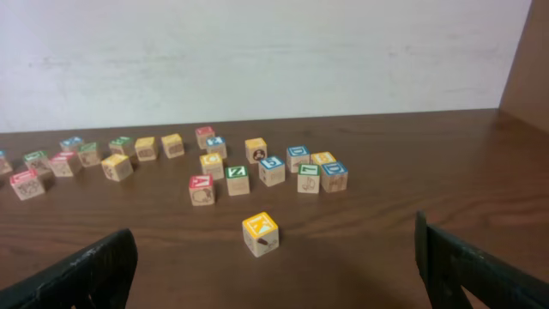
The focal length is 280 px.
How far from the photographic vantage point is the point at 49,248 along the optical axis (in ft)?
1.06

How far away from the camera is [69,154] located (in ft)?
1.50

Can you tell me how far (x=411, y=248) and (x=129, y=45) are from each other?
0.58 m

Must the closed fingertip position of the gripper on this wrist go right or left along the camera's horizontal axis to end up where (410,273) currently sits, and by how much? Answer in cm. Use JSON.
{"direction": "right", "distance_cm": 13.9}

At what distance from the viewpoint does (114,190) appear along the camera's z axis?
0.41 m

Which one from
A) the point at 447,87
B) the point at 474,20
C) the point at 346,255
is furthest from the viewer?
the point at 447,87

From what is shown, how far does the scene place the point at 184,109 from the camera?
60.7cm

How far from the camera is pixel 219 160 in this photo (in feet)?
1.38

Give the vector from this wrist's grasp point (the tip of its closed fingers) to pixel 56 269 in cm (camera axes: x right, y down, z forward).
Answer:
(-5.0, -0.8, -3.1)

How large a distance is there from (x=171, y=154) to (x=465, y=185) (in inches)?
18.32

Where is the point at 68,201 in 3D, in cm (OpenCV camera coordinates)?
(-29.5, 6.9, 39.9)

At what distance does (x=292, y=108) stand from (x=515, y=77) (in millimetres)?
479

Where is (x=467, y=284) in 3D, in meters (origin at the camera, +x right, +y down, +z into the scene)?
(0.050, 0.033, 0.070)

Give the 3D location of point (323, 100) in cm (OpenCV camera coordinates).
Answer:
(11.5, -11.6, 61.4)

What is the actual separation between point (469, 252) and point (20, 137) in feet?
2.61

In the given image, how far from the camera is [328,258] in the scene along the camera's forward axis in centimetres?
29.6

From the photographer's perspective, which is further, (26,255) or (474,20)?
(474,20)

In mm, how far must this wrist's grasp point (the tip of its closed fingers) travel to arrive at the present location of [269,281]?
204

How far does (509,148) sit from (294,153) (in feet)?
1.26

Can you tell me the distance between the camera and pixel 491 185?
396 millimetres

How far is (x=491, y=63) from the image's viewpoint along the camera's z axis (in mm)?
590

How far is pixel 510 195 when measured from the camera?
37.5 centimetres

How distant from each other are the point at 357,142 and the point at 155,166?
36.2 centimetres

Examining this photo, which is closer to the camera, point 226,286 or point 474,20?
point 226,286

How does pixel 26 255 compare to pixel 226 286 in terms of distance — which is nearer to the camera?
pixel 226 286

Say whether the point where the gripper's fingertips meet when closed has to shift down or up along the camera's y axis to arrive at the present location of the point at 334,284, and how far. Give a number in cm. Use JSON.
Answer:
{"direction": "down", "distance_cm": 9.3}

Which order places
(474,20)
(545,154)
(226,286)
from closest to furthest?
1. (226,286)
2. (545,154)
3. (474,20)
